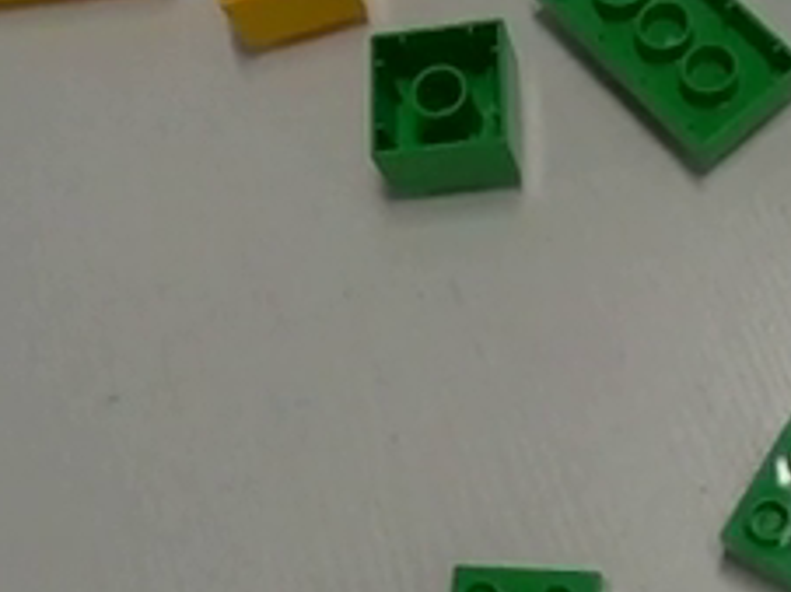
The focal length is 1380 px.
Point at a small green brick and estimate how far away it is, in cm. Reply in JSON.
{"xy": [446, 96], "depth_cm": 32.4}
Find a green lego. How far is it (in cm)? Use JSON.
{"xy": [649, 15], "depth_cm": 32.4}
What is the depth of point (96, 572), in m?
0.320
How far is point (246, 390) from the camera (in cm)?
32.6
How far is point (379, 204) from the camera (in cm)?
33.2
